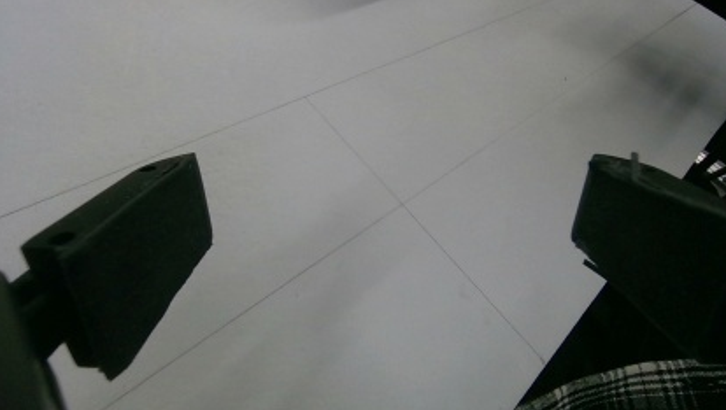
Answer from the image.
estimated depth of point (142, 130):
19.8 cm
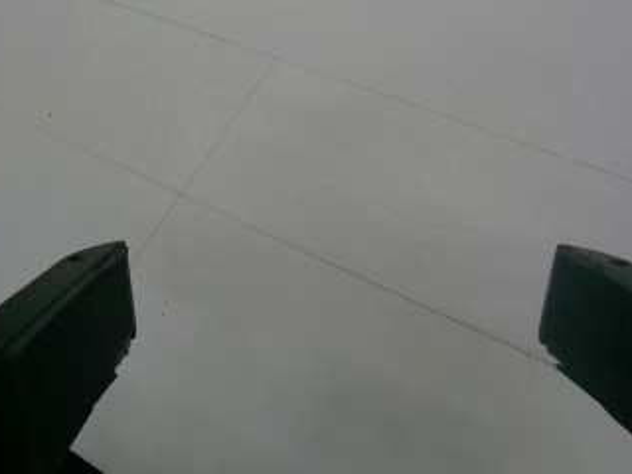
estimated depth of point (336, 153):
20.5 cm
